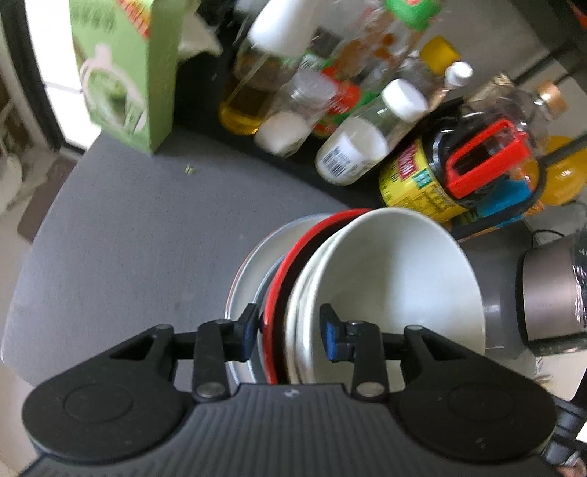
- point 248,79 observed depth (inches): 8
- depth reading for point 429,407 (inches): 2
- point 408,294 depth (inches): 8
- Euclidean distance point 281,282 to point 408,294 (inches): 4
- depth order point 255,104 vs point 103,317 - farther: point 255,104
